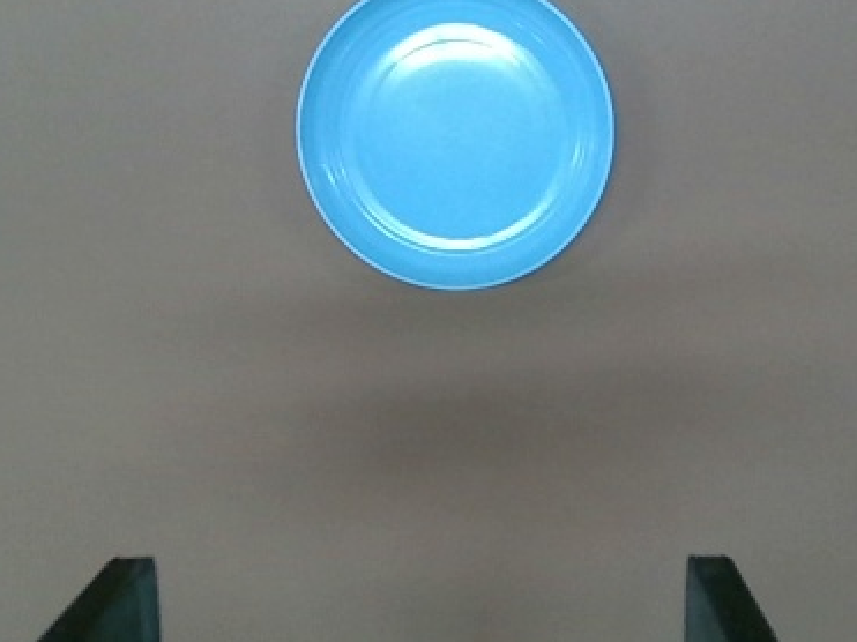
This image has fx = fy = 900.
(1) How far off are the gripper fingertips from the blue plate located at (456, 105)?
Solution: Approx. 0.431 m
